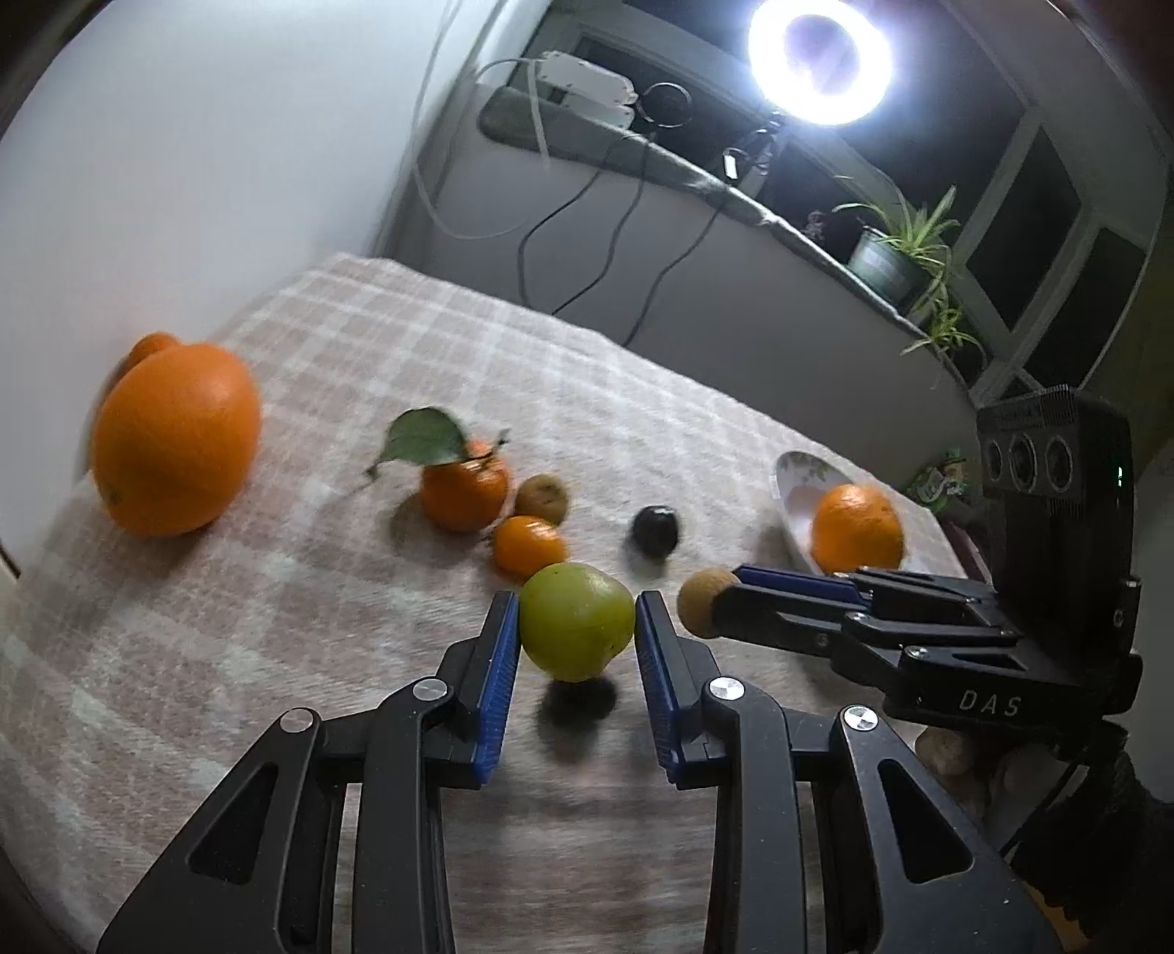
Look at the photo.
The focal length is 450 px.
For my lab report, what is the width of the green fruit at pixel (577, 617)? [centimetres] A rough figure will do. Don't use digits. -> three centimetres
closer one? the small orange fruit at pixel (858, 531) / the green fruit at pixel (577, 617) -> the green fruit
